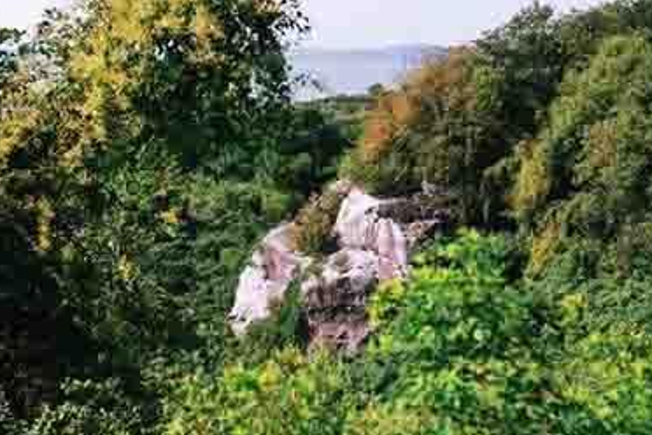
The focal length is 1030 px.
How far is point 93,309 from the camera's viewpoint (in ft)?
20.5

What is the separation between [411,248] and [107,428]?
11493 mm

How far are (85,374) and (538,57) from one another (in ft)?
40.7

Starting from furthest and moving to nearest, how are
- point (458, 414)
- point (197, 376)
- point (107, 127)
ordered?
point (107, 127)
point (197, 376)
point (458, 414)

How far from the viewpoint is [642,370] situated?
3.11 meters

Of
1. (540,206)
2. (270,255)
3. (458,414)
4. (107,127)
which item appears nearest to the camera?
(458,414)

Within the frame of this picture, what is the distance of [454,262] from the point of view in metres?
2.94

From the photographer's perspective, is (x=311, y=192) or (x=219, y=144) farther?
(x=311, y=192)

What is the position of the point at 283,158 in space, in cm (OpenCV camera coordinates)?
(-85, -116, 2034)

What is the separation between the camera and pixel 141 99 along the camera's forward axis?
6.24m

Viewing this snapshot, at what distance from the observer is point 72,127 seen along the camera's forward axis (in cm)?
635

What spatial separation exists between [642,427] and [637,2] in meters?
15.9

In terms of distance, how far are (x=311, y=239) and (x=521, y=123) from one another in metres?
4.10

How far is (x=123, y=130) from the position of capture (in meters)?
6.28

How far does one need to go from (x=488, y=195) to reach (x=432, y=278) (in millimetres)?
13860

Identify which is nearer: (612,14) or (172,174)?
(172,174)

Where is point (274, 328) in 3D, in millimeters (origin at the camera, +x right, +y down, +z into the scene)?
(-820, 1775, 16541)

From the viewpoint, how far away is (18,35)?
6591 millimetres

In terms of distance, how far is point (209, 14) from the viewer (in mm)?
6148

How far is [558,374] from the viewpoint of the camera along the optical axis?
3101 millimetres

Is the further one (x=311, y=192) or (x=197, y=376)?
(x=311, y=192)

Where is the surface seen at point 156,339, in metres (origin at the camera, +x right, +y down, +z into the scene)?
(-1.08, 0.78, 6.68)

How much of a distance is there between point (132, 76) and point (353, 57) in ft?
193
